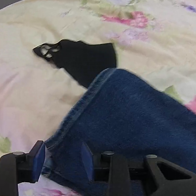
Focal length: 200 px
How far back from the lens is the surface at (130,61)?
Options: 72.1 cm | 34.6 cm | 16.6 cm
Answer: 34.6 cm
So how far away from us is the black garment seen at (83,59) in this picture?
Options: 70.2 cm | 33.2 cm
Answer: 33.2 cm
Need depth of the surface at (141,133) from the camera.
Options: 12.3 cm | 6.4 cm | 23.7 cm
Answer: 23.7 cm
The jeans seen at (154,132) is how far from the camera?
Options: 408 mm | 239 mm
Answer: 239 mm
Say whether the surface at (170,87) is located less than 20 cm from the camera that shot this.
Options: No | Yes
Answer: No
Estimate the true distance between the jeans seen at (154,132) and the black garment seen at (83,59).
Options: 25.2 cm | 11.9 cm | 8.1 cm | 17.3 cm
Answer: 17.3 cm
